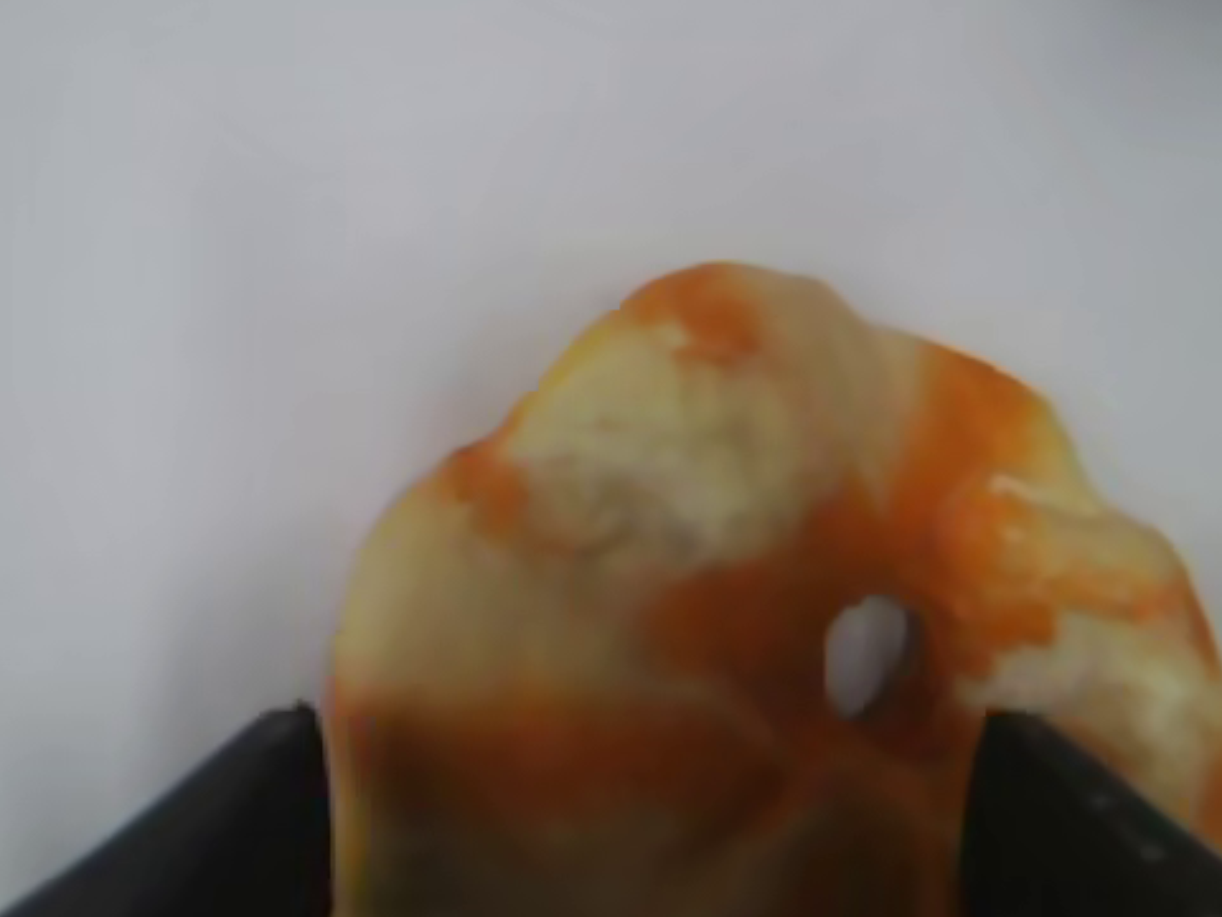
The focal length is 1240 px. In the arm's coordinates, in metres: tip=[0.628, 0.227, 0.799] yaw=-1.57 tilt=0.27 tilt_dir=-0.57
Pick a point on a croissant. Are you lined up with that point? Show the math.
Croissant: pixel (776, 669)
Spot straight below the gripper: (650, 815)
Gap right in the picture ≈ 0.014 m
Gap up in the picture ≈ 0.013 m
Picture right, in the arm's axes = (cos(yaw), sin(yaw)) = (cos(-1.57), sin(-1.57)) = (0.001, -1.000)
Picture up, in the arm's axes = (-sin(yaw), cos(yaw)) = (1.000, 0.001)
Move = gap right × picture right + gap up × picture up = 0.014 × (0.001, -1.000) + 0.013 × (1.000, 0.001) = (0.013, -0.014) m
Target = tip + move = (0.628, 0.227) + (0.013, -0.014) = (0.641, 0.213) m
Length of the move = √(0.013² + (-0.014)²) = 0.019 m
Lined up (within 0.02 m)? 0.019 < 0.02, so yes
